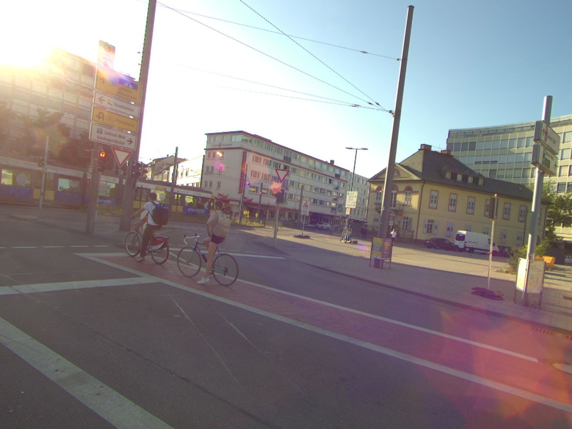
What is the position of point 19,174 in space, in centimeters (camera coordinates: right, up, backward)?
(-1770, 254, -2445)

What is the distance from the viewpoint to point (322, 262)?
14967mm

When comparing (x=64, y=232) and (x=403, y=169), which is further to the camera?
(x=403, y=169)

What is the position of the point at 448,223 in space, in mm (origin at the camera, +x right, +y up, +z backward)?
(24065, -1268, -51260)

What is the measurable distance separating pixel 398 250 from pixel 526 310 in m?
22.8

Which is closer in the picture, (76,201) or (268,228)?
(76,201)

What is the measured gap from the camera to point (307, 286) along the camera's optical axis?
8985 mm

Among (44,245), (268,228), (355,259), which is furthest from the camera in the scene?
(268,228)

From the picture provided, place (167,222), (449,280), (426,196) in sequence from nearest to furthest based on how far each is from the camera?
(167,222) → (449,280) → (426,196)

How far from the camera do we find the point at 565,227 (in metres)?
65.5

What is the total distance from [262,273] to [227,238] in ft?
9.48

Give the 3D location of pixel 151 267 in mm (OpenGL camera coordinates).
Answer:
(-3248, -1244, -8658)

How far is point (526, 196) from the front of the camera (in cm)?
5559

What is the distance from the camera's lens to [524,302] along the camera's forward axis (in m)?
9.54

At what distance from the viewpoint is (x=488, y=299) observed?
1010 centimetres

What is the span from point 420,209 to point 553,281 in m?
33.1

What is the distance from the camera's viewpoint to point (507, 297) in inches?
414

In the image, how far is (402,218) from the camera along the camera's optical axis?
51759mm

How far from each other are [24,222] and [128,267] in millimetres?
9990

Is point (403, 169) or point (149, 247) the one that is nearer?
point (149, 247)

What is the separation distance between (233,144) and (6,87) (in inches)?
1292

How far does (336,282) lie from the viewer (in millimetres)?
10220

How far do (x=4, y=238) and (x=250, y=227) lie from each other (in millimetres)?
26631
